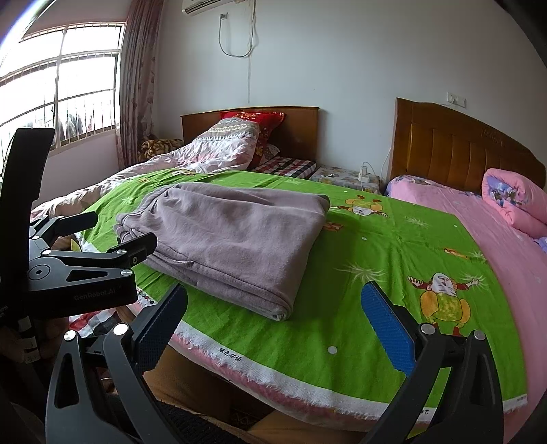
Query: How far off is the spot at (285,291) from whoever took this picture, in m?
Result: 0.221 meters
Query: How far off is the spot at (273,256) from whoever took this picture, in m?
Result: 0.259 meters
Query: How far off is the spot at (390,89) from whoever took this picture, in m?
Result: 1.217 meters
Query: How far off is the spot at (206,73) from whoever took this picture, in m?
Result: 1.753 meters
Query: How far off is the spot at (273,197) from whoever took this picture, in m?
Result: 0.416 meters
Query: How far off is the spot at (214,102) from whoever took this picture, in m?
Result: 1.886 meters
